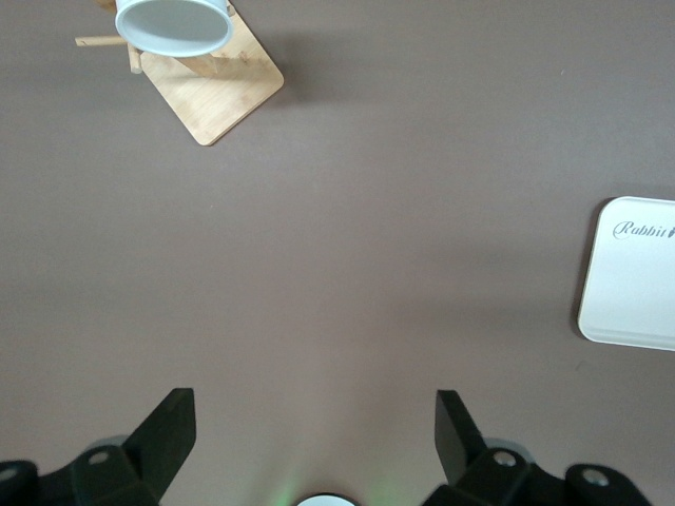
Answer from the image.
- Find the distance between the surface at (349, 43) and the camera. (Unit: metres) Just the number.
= 0.580
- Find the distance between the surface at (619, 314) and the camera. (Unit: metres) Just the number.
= 0.616
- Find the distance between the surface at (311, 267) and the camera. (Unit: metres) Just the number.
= 0.638
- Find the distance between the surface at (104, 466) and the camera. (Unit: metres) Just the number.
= 0.103
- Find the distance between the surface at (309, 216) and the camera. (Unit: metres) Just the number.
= 0.625
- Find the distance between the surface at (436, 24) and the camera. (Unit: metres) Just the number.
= 0.569
